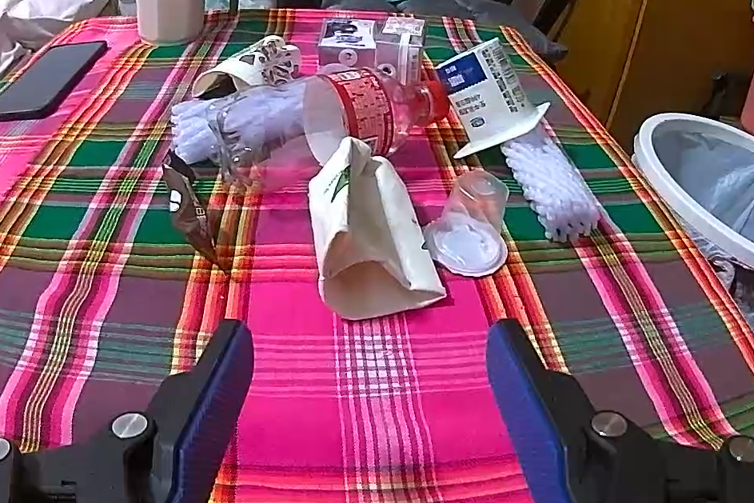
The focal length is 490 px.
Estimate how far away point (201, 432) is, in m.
0.075
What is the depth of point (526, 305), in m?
0.226
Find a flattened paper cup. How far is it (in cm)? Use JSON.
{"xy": [371, 233], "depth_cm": 22.5}
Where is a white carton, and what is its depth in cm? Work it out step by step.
Pixel: (487, 95)
Opposite edges: (473, 48), (508, 141)
Span in pixels = √((508 - 473)² + (141 - 48)²) = 99 px
Real span ≈ 6.2 cm
Distance = focal length · real span / span in pixels = 490 · 6.2 / 99 = 30.7 cm
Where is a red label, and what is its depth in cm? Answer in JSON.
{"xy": [355, 118], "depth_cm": 27.0}
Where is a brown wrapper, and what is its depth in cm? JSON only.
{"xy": [195, 206], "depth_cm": 24.0}
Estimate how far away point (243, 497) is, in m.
0.140
